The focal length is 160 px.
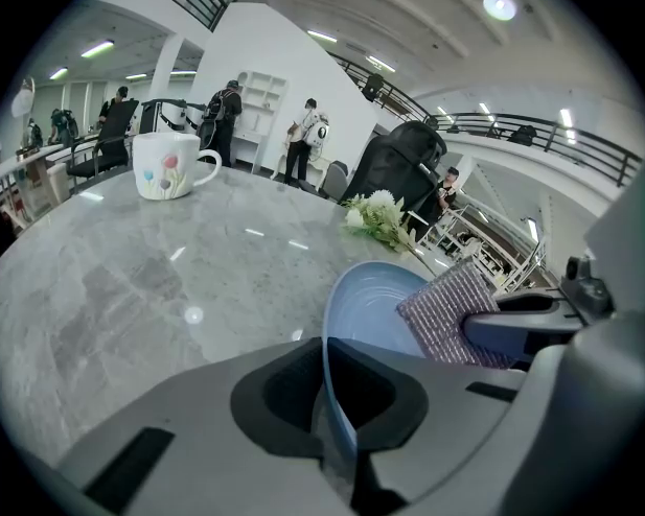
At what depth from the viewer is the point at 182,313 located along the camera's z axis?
0.091 meters

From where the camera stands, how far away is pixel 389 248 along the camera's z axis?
14.26 inches

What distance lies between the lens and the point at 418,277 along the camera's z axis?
0.696ft

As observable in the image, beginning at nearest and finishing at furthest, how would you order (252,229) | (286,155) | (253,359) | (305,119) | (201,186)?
(253,359), (252,229), (201,186), (305,119), (286,155)

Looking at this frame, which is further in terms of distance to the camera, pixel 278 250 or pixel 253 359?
pixel 278 250

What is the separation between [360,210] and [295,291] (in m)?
0.281

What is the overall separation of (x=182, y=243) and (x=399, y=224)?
0.429m

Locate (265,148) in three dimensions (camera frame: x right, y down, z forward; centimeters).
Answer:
(-114.4, -218.9, 269.9)

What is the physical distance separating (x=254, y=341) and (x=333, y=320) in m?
0.069

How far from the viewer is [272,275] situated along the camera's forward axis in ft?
0.520

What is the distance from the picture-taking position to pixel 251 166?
9.300 feet

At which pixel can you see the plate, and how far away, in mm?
(372, 314), 161 mm

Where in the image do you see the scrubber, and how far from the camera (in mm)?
(455, 314), 106 mm

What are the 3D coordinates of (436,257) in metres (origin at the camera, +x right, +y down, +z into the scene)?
(0.435, -0.004, 0.528)

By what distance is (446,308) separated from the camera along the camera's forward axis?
0.359ft

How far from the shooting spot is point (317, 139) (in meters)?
2.502

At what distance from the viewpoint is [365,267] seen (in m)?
0.181

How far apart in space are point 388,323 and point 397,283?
0.067 m

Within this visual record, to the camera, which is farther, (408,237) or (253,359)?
(408,237)
